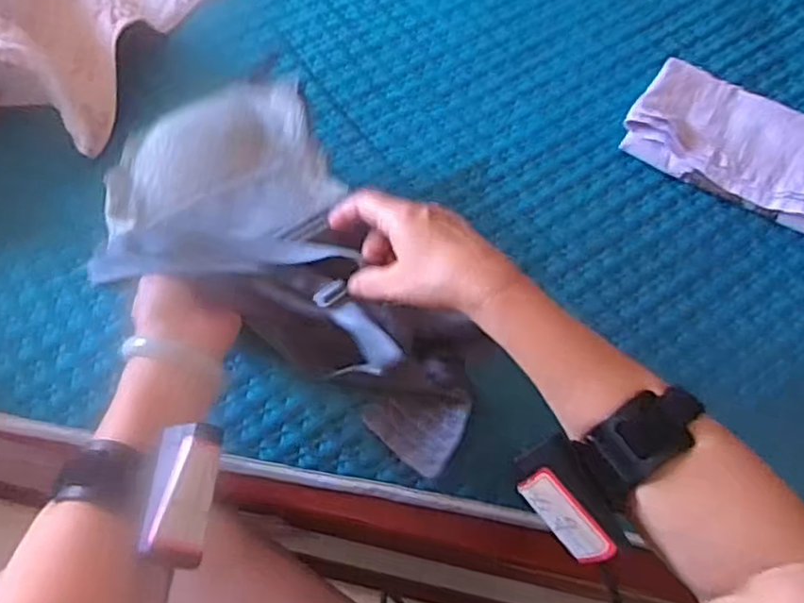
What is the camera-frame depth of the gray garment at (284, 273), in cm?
49.9
